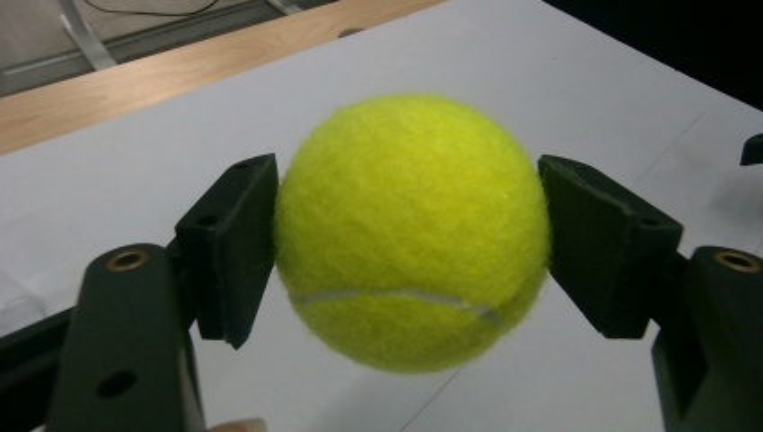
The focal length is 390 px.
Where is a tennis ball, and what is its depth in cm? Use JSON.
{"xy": [411, 218], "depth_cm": 7.0}
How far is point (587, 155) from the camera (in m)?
0.337
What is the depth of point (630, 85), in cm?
41.8
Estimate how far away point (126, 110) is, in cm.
33.7
